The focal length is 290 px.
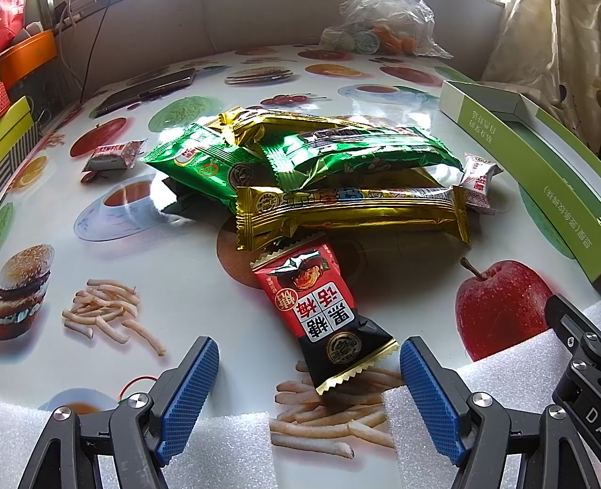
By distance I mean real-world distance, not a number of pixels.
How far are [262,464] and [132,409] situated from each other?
0.174ft

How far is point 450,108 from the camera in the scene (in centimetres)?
25.2

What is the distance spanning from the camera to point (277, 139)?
0.550ft

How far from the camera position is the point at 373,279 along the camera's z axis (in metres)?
0.139

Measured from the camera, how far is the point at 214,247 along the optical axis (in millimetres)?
153

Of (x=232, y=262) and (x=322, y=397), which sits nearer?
(x=322, y=397)

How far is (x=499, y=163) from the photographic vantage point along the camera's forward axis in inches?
8.22

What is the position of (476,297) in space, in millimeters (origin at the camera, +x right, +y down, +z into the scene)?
(93, 26, 130)

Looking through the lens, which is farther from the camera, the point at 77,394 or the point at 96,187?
the point at 96,187

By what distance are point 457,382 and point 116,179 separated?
264 mm

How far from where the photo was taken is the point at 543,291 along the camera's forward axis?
0.128m

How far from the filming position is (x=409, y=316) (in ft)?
0.413

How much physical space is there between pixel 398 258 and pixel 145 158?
0.177m

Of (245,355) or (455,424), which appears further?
(245,355)

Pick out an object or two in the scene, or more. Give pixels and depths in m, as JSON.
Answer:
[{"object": "red-and-black candy packet", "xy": [323, 313], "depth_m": 0.113}, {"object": "white-and-red candy packet", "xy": [478, 181], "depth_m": 0.161}, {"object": "gold wafer pack", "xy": [351, 214], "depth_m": 0.135}, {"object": "tabletop", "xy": [196, 252], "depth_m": 0.152}, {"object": "small red-and-white candy packet", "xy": [114, 158], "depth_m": 0.203}]

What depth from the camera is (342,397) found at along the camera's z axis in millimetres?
104

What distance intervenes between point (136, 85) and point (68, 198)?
294mm

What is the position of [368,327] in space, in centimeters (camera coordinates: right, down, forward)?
(2.7, 3.3, 10.9)
